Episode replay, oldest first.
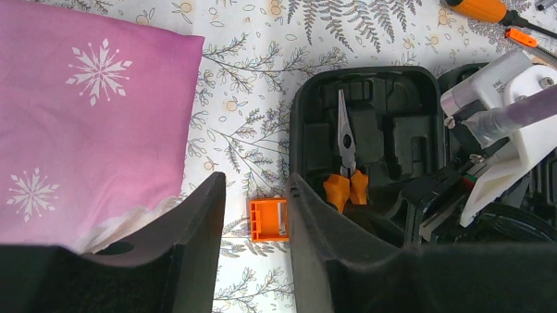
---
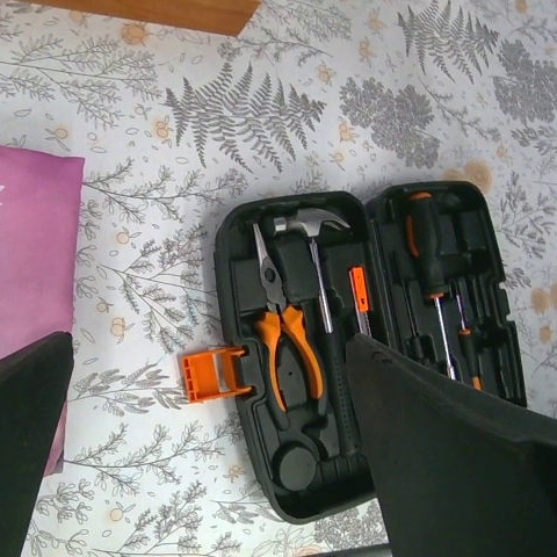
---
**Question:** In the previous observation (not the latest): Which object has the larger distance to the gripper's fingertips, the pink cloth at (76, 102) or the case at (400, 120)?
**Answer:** case

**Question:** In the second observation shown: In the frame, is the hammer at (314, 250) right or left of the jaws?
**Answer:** right

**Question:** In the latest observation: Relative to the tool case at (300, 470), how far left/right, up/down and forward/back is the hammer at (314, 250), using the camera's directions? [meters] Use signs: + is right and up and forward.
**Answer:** 0.016, 0.177, 0.022

